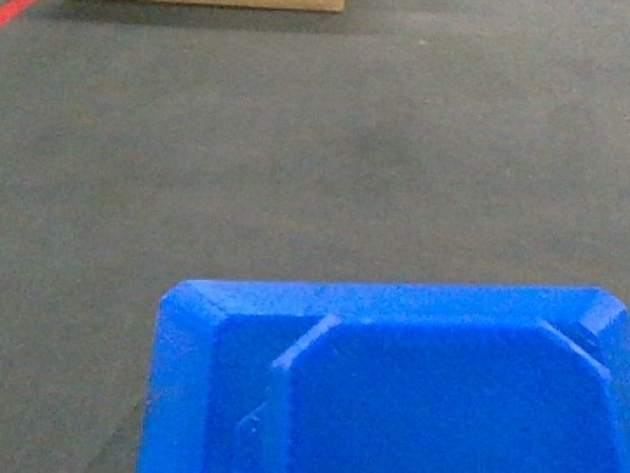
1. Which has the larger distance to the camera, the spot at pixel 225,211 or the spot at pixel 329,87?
spot at pixel 329,87
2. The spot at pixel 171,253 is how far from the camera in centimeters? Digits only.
53.9
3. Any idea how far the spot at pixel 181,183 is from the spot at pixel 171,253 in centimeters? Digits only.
11.3
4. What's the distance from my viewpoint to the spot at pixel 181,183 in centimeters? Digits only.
63.4
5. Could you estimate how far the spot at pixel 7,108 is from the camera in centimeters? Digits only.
76.0
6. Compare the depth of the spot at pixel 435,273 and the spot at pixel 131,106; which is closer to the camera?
spot at pixel 435,273
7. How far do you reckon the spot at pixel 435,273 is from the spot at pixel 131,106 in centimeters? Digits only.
42.1
